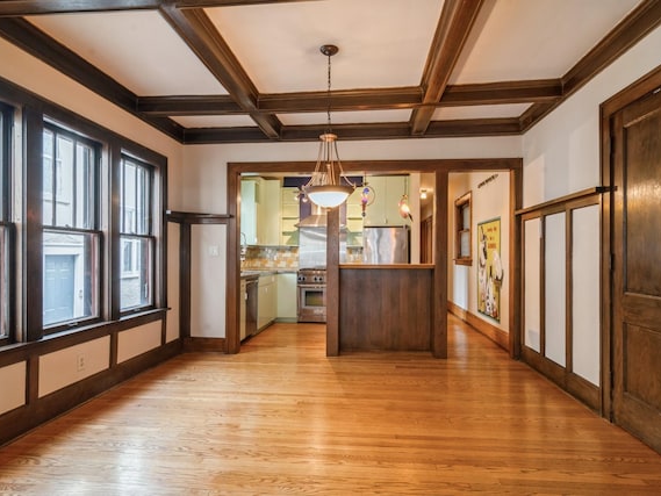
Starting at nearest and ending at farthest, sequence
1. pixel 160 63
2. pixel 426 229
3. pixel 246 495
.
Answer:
pixel 246 495 → pixel 160 63 → pixel 426 229

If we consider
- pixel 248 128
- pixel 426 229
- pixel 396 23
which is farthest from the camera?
pixel 426 229

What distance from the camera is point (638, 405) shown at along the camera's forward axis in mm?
2371

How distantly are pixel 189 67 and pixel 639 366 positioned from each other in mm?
3790

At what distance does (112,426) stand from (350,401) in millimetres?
1688

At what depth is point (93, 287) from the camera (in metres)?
3.23

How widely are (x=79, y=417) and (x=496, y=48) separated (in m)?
3.93

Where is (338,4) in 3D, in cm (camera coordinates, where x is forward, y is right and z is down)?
(222, 5, -143)

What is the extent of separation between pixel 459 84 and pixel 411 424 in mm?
2776

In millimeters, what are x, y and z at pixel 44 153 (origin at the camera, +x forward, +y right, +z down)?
(2743, -2053, -677)

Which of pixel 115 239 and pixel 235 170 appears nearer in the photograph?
pixel 115 239

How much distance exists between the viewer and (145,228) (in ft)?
13.1

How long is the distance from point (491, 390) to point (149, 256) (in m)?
3.58

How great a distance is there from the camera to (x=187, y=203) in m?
4.54

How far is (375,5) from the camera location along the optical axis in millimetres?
2222

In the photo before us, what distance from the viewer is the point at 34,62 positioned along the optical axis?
8.35ft

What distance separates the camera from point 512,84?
3.25 meters

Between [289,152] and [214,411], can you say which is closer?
[214,411]

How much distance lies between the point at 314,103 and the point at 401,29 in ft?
4.03

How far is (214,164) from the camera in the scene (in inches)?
178

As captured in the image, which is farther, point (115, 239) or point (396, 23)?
point (115, 239)

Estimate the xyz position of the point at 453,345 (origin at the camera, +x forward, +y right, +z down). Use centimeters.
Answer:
(478, 156, 123)

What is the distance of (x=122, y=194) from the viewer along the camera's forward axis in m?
3.62
